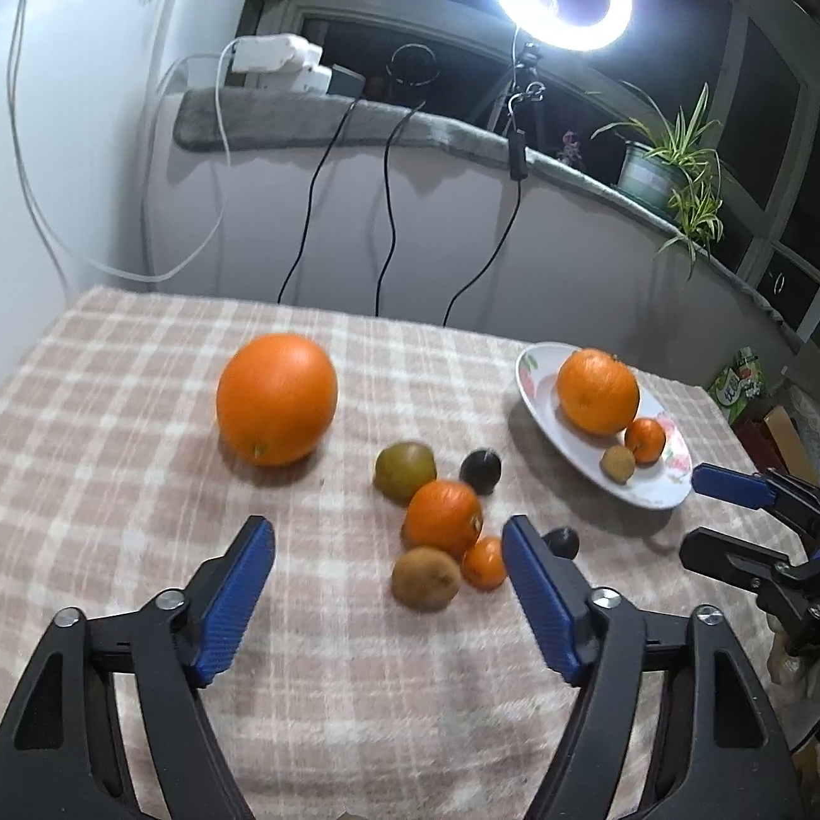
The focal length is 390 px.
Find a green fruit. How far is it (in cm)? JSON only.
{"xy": [404, 465], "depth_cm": 20.1}
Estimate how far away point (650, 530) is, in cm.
23.8
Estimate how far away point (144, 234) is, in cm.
40.4
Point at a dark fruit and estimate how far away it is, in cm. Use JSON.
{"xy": [482, 468], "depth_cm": 22.2}
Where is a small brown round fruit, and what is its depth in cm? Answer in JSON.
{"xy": [426, 576], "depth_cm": 15.8}
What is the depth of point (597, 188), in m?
0.42
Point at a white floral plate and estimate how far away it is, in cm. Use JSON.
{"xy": [660, 485], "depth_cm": 24.8}
